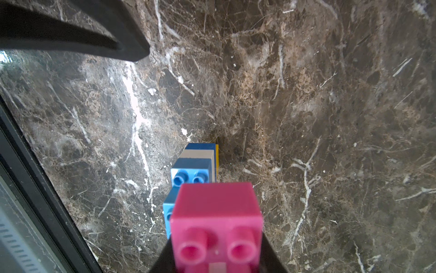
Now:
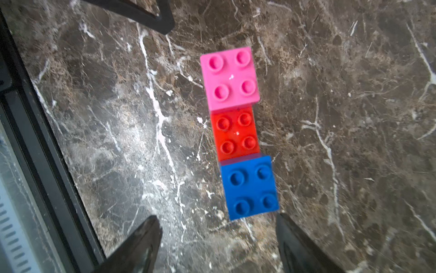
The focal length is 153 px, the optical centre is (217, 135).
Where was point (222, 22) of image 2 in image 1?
[239, 8]
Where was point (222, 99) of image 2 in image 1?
moved
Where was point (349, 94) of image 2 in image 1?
[354, 144]
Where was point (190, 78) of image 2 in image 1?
[180, 80]
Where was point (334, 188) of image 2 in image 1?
[300, 221]
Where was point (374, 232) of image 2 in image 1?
[317, 257]
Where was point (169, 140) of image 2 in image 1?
[147, 145]
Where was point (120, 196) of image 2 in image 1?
[90, 185]
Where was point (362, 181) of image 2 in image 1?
[326, 222]
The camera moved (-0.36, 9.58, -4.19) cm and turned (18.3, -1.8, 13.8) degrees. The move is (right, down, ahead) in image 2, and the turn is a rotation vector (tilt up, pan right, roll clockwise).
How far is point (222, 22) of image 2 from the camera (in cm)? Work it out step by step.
Same point in image 1: (239, 8)
Lens distortion: small, but non-square pixels can throw off triangulation
Depth by eye ≈ 24.9 cm
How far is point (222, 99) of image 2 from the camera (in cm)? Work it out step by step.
Same point in image 1: it moved, so can't triangulate
Depth by eye ≈ 9.0 cm
